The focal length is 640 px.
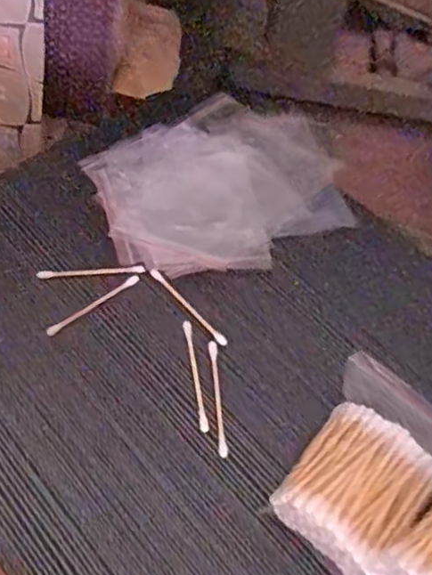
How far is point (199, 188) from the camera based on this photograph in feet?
1.546

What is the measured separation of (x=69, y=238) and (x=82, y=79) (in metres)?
0.253

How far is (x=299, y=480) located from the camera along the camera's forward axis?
33.4cm

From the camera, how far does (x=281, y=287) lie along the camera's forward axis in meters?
0.433

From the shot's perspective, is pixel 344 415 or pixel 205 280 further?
pixel 205 280

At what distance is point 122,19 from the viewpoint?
0.558m

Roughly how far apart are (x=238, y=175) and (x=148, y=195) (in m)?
0.077

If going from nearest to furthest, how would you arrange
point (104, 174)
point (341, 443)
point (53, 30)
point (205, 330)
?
point (341, 443) < point (205, 330) < point (104, 174) < point (53, 30)

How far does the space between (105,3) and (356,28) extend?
1.006 metres

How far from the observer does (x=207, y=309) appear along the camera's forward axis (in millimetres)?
416

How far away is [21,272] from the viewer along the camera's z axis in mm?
404

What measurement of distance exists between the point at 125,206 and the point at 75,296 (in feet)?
0.245

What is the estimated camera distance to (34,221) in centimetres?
41.9

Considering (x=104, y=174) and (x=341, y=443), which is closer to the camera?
(x=341, y=443)

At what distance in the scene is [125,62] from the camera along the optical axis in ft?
1.979

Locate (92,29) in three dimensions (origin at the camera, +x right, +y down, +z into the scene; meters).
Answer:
(-0.112, -0.234, 0.556)

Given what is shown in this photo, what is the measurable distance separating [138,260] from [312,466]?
0.169 meters

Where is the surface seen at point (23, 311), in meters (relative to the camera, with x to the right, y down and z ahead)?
(-0.123, 0.015, 0.396)

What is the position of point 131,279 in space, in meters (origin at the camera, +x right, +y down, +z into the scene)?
(-0.057, -0.006, 0.417)

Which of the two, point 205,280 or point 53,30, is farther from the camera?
point 53,30

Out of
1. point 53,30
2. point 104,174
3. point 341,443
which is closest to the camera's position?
point 341,443

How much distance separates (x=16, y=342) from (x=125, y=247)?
0.311 feet

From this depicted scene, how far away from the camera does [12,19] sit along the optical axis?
1.666 feet
